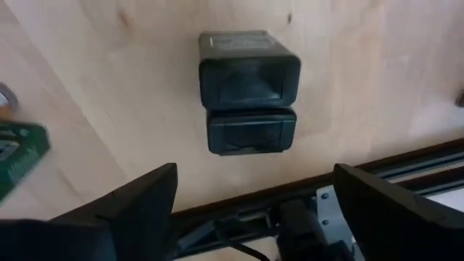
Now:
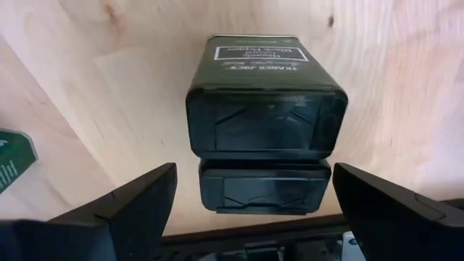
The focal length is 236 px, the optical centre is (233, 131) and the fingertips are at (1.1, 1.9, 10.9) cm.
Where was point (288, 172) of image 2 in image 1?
[267, 117]
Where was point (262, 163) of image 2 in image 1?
[249, 111]
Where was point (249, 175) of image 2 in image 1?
[242, 121]
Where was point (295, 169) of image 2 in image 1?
[272, 114]
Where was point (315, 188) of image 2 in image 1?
[286, 128]
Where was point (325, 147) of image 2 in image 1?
[290, 97]
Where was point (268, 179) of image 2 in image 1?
[255, 123]
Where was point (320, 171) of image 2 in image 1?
[289, 115]
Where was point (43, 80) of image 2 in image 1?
[62, 75]
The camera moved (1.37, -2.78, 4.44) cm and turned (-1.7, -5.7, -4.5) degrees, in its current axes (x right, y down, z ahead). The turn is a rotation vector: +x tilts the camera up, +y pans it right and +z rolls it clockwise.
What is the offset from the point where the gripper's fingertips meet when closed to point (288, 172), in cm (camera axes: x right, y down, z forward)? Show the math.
In image 1: (267, 117)
Lens distortion: small
Without the rotation = (267, 117) rotated by (1.7, 5.7, 4.5) degrees = (293, 113)
Shift in y = 113 - 172 = -59 px
Pixels from centre = 113 - 131 = -18 px
Depth = (focal length * move down - pixels from centre * move ahead) / shift = (236 * (-2.78) - (-18) * 4.44) / (-59) = (-656.08 - (-79.92)) / (-59) = -576.16 / (-59) = 9.8 cm
Right of the camera = (x - centre x) * depth / focal length = (288 - 233) * 9.8 / 236 = 2.3 cm
Down from the camera = (y - centre y) * depth / focal length = (172 - 131) * 9.8 / 236 = 1.7 cm
From the fingertips = (right, down, depth) - fingertips = (2.3, 1.7, 9.8) - (1.1, 1.9, 10.9) = (1.2, -0.2, -1.1) cm
Between the fingers? yes
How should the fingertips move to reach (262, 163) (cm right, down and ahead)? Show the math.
In image 1: (249, 111)
Lens distortion: small
Without the rotation = (249, 111) rotated by (1.7, 5.7, 4.5) degrees = (275, 106)
Shift in y = 106 - 163 = -57 px
Pixels from centre = 106 - 131 = -25 px
Depth = (focal length * move down - pixels from centre * move ahead) / shift = (236 * (-2.78) - (-25) * 4.44) / (-57) = (-656.08 - (-111)) / (-57) = -545.08 / (-57) = 9.6 cm
Right of the camera = (x - centre x) * depth / focal length = (262 - 233) * 9.6 / 236 = 1.2 cm
Down from the camera = (y - centre y) * depth / focal length = (163 - 131) * 9.6 / 236 = 1.3 cm
From the fingertips = (right, down, depth) - fingertips = (1.2, 1.3, 9.6) - (1.1, 1.9, 10.9) = (0.1, -0.6, -1.3) cm
Between the fingers? maybe
